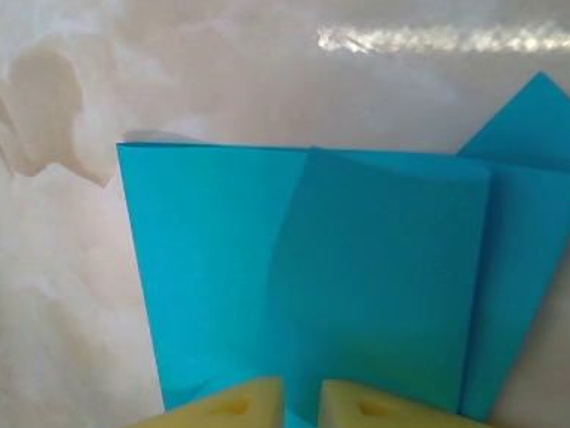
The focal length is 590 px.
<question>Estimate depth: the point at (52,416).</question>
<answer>Approx. 15.9 centimetres.</answer>
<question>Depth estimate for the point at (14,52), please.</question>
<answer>Approx. 12.0 centimetres.</answer>
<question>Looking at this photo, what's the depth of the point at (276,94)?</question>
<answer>Approx. 8.3 centimetres.</answer>
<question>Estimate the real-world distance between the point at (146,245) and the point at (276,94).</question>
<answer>Approx. 4.1 centimetres.</answer>
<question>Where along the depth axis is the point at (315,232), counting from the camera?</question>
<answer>Approx. 8.2 centimetres.</answer>
